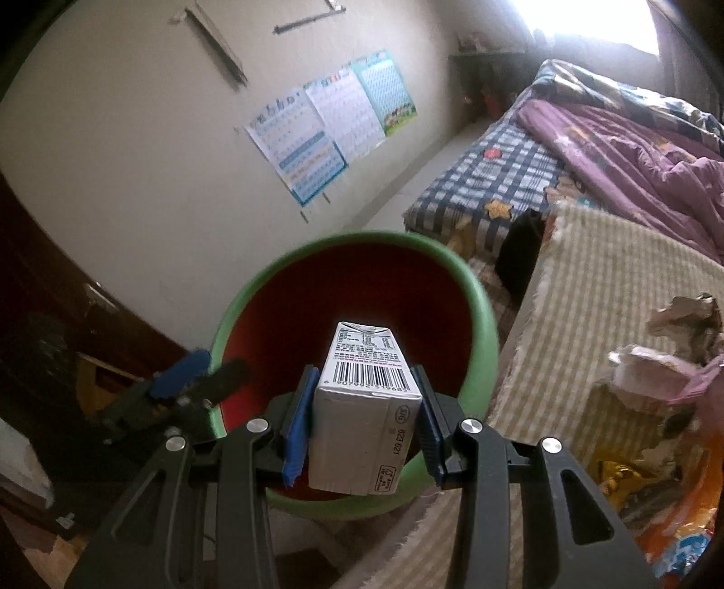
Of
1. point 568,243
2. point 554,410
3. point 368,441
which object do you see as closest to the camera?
point 368,441

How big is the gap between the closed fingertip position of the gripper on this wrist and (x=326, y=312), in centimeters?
18.6

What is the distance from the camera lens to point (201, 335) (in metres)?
1.268

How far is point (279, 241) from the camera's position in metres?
1.406

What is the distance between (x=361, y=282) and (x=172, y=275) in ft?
3.869

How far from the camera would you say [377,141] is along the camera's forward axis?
155.4cm

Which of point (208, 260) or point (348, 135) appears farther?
point (348, 135)

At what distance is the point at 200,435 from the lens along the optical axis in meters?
0.104

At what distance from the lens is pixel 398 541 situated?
0.140 metres

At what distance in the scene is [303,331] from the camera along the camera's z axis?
0.311 m

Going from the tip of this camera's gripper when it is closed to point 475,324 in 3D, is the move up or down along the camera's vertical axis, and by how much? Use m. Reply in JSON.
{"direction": "up", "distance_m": 0.026}

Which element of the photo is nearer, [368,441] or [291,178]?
[368,441]

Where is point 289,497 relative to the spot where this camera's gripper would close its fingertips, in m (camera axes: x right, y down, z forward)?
(-0.045, 0.079, 0.005)

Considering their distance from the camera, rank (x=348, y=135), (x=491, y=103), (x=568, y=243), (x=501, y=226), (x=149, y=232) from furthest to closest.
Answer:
(x=491, y=103), (x=348, y=135), (x=149, y=232), (x=501, y=226), (x=568, y=243)

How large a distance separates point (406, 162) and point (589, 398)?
1.978 metres

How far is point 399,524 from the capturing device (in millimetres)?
149

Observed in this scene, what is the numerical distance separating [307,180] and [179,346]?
1088 mm

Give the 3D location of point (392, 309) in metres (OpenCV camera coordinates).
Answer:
(0.031, 0.005, 0.291)

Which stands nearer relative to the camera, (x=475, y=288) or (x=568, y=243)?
(x=475, y=288)

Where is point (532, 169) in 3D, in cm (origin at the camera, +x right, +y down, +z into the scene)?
(59.6, -47.5, 75.7)

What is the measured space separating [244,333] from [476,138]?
237.1 centimetres

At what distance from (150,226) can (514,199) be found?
1392 millimetres

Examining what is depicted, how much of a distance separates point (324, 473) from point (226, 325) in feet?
0.650

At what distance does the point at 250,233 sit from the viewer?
4.172ft

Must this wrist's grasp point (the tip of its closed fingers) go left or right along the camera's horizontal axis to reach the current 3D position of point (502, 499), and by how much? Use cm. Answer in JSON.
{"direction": "right", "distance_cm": 3.1}

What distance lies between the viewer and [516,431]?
6.08 inches

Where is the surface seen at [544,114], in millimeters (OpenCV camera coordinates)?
(830, -872, 840)
